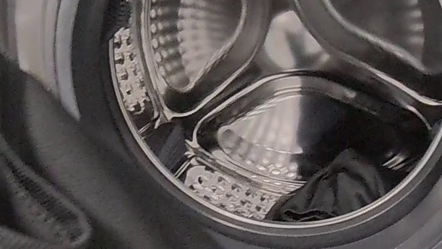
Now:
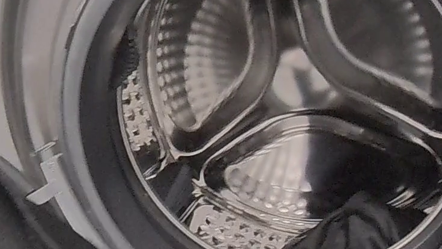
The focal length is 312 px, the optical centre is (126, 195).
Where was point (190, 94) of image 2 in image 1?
[183, 57]
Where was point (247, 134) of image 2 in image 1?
[239, 94]
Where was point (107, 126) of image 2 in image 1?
[100, 79]
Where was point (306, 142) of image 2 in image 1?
[298, 103]
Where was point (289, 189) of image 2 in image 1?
[281, 152]
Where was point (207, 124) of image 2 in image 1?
[200, 85]
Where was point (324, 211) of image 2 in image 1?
[314, 172]
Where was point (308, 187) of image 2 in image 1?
[299, 150]
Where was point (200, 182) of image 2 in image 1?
[192, 143]
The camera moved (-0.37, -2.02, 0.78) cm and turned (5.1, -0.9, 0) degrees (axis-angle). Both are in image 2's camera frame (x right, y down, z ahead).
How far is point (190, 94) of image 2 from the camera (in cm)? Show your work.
Match in image 1: (183, 57)
Lens distortion: too large to triangulate
Depth: about 49.7 cm
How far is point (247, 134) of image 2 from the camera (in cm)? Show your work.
Match in image 1: (239, 94)
Lens distortion: too large to triangulate
Depth: about 47.1 cm
